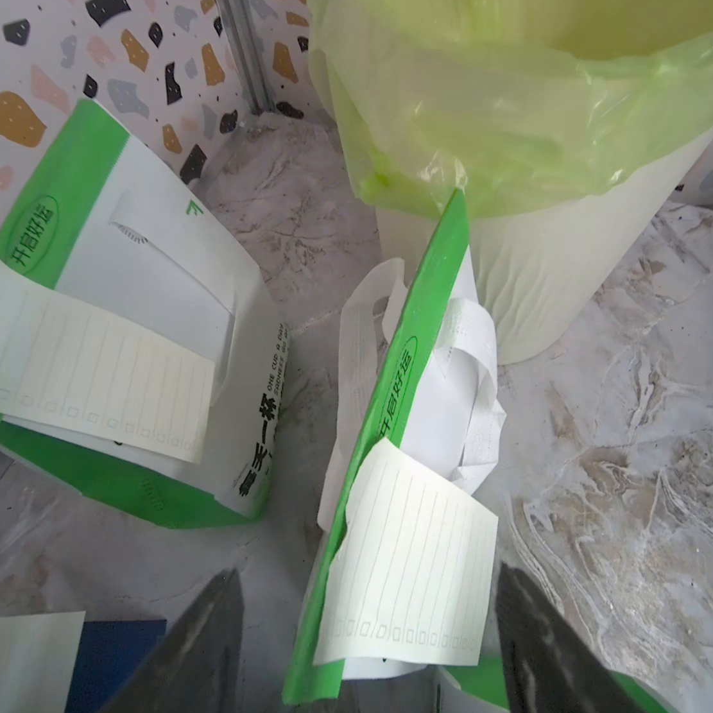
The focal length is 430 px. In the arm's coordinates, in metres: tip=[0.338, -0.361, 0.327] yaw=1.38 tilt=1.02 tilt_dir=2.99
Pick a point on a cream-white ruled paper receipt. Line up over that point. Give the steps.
Cream-white ruled paper receipt: pixel (407, 554)
Where the gripper would land: (386, 606)
Error right in the picture ≈ 0.009 m
Error up in the picture ≈ 0.017 m
Picture right, in the arm's axes = (cos(yaw), sin(yaw)) = (cos(1.38), sin(1.38)) = (0.190, 0.982)
Picture up, in the arm's axes = (-sin(yaw), cos(yaw)) = (-0.982, 0.190)
Move = error right · picture right + error up · picture up = 0.009 · (0.190, 0.982) + 0.017 · (-0.982, 0.190) = (-0.015, 0.012) m
New position = tip + move = (0.338, -0.361) + (-0.015, 0.012) = (0.323, -0.349) m
Length of the move = √((-0.015)² + 0.012²) = 0.019 m
Lined up before the move (within 0.02 m)? 0.019 < 0.02, so yes
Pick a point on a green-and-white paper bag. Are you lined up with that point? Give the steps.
Green-and-white paper bag: pixel (398, 373)
Where the gripper would land: (386, 606)
Error right in the picture ≈ 0.008 m
Error up in the picture ≈ 0.074 m
Picture right, in the arm's axes = (cos(yaw), sin(yaw)) = (cos(1.38), sin(1.38)) = (0.190, 0.982)
Picture up, in the arm's axes = (-sin(yaw), cos(yaw)) = (-0.982, 0.190)
Move = error right · picture right + error up · picture up = 0.008 · (0.190, 0.982) + 0.074 · (-0.982, 0.190) = (-0.071, 0.022) m
New position = tip + move = (0.338, -0.361) + (-0.071, 0.022) = (0.267, -0.339) m
Length of the move = √((-0.071)² + 0.022²) = 0.074 m
Lined up (within 0.02 m)? 0.074 ≥ 0.02, so no
